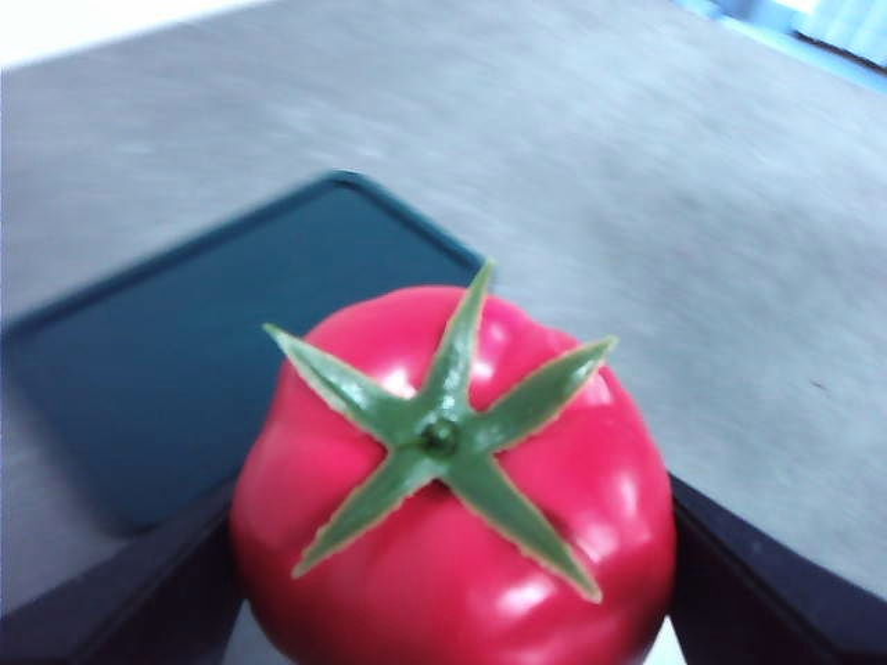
Query: Fingertips to the tomato at (x=451, y=485): how far?
Result: 1 inch
